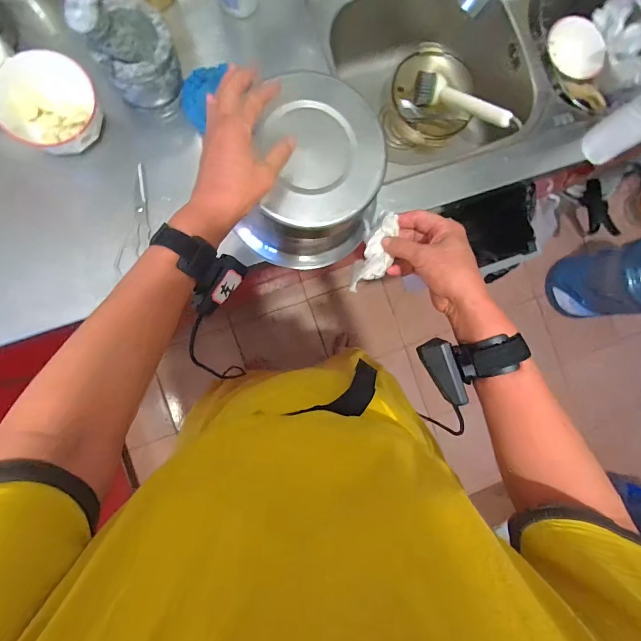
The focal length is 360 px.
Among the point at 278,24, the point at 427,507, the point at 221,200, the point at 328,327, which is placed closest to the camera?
the point at 427,507

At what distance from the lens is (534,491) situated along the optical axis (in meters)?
0.329

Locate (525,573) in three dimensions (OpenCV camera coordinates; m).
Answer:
(0.133, 0.164, 0.231)

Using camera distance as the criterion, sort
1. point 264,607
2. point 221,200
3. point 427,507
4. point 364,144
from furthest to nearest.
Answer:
point 364,144, point 221,200, point 427,507, point 264,607

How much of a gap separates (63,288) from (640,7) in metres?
1.176

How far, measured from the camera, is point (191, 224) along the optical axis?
32.4 centimetres

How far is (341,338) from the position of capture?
1.318 meters

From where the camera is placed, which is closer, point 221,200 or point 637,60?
point 221,200

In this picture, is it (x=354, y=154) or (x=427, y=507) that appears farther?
(x=354, y=154)

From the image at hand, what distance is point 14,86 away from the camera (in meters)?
0.462

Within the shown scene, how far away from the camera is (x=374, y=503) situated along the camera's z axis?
0.778 ft

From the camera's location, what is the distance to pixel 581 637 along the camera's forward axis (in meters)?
0.189

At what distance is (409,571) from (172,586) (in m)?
0.126

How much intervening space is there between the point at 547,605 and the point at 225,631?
18.4cm

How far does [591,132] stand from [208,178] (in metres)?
0.667

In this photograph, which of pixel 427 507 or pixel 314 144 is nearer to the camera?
pixel 427 507

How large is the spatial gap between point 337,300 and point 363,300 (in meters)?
0.097

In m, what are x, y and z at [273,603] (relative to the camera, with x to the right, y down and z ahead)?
(-0.023, 0.141, 0.177)

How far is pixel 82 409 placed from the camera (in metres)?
0.264

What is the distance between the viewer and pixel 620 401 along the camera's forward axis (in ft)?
4.732

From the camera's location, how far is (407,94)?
0.795 metres

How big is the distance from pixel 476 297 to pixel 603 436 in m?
1.625

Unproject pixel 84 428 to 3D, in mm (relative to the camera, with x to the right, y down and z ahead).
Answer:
(-175, 80, 264)
